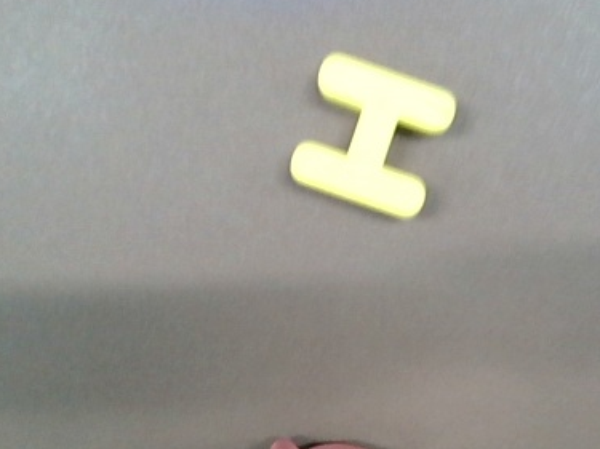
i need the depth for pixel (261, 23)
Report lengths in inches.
5.9 inches
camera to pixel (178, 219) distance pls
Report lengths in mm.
157 millimeters
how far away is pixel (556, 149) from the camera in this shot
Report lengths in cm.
14.2 centimeters
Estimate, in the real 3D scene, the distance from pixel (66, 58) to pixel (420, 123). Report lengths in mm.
86 millimeters
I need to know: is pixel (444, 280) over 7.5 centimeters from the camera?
Yes
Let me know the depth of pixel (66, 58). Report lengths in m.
0.158 meters
